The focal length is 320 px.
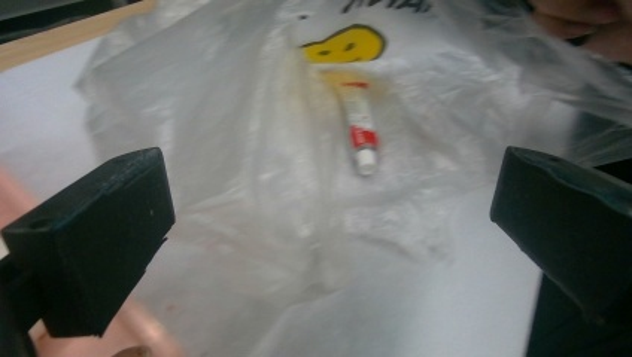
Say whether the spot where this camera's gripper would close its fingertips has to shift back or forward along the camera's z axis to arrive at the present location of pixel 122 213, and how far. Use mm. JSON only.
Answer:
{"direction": "back", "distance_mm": 43}

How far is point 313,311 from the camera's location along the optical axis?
190mm

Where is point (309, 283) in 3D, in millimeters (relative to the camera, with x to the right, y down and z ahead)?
(-4, 65, 201)

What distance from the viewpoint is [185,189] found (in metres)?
0.237

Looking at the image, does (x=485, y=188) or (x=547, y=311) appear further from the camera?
(x=485, y=188)

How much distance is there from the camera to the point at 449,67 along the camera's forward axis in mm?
375

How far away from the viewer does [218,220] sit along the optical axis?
0.728ft

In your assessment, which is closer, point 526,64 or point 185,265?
point 185,265

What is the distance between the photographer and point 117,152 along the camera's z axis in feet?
0.858

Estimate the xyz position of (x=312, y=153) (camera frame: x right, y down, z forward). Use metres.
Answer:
(-0.004, -0.021, 0.273)

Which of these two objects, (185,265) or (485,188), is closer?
(185,265)

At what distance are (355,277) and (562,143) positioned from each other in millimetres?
257

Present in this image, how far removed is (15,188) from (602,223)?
313 millimetres

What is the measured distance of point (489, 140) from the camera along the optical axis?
0.994 feet

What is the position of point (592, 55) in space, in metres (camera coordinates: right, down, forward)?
(0.200, -0.090, 0.233)

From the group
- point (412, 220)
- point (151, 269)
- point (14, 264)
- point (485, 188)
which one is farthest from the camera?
point (485, 188)

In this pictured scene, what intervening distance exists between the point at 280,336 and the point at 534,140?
0.958 feet

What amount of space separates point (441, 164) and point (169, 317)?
231mm

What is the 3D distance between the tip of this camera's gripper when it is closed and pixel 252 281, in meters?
0.120

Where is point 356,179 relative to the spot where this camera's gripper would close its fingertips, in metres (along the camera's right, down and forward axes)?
(0.027, 0.005, 0.150)

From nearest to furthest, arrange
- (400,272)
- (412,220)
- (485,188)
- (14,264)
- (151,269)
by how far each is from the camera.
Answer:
(14,264), (151,269), (400,272), (412,220), (485,188)

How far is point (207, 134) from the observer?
0.913 feet

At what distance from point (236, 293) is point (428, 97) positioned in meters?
0.270

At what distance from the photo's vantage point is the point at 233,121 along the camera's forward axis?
0.941 feet

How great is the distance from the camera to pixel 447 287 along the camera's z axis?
0.206 metres

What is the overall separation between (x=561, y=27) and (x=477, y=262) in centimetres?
18.5

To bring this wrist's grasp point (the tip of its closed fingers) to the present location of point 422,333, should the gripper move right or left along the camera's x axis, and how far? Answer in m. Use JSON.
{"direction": "right", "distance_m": 0.057}
